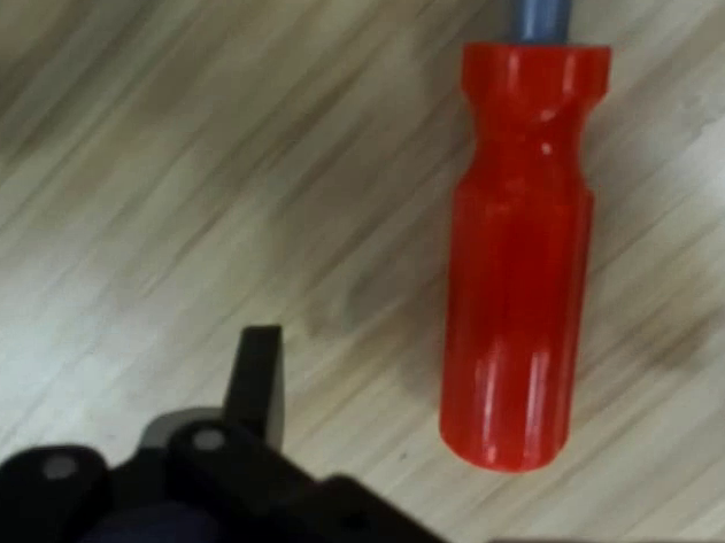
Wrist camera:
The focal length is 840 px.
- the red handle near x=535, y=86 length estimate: 0.08 metres
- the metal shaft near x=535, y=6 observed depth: 0.14 metres
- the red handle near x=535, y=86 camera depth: 0.14 metres
